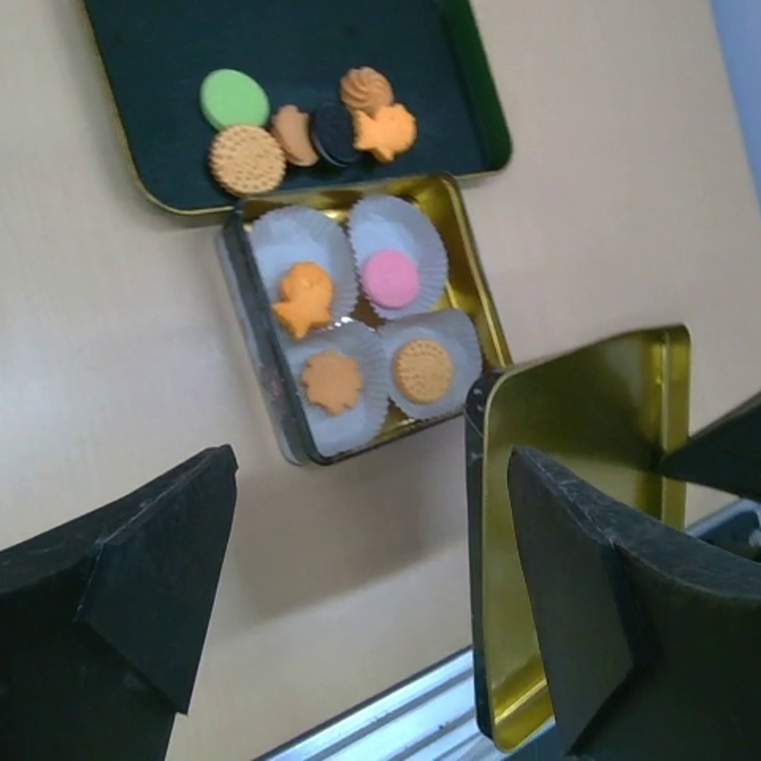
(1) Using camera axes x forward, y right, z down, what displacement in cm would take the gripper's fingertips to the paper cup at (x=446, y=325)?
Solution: 31.9, 4.4, -6.4
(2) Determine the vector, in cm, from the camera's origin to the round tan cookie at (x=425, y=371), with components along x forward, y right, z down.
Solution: 45.9, 2.2, -1.3
